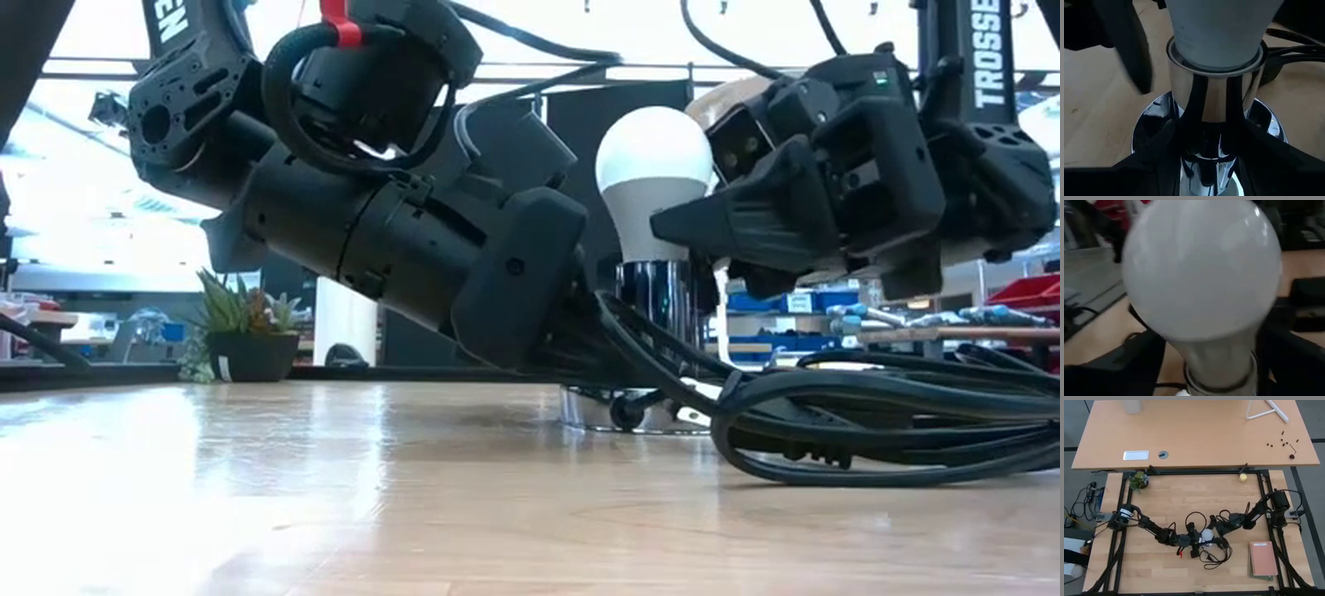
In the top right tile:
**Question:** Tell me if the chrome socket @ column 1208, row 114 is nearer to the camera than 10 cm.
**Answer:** yes

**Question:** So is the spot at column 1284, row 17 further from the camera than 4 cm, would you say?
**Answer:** yes

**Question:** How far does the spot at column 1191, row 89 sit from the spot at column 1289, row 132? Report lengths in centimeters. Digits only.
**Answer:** 10.3

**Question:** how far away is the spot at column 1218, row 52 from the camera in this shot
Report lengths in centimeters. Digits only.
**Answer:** 6.1

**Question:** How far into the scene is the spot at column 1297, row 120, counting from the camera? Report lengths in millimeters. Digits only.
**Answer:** 144

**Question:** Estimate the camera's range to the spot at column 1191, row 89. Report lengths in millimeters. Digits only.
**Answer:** 72

